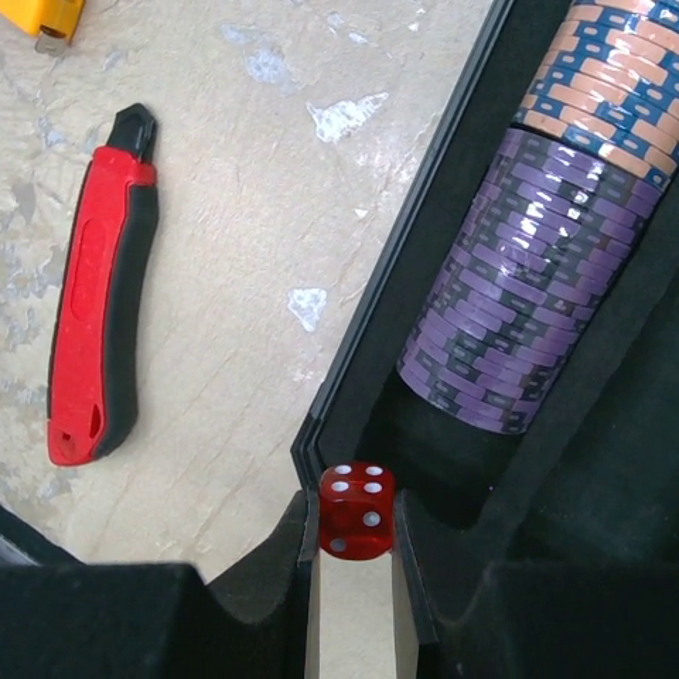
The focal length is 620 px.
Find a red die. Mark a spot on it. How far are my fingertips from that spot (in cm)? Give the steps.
Where the fingertips would meet: at (359, 498), depth ≈ 14.6 cm
Red die: at (355, 511), depth ≈ 13.3 cm
Forward = object depth - fingertip depth = 13.3 - 14.6 = -1.3 cm
Right of the fingertips ≈ -0.1 cm
Down from the fingertips ≈ -0.1 cm
Straight-line distance = √(forward² + right² + down²) = √((-1.3)² + (-0.1)² + (-0.1)²) = 1.3 cm
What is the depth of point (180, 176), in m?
0.252
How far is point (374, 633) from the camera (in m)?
0.255
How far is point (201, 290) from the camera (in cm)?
25.8
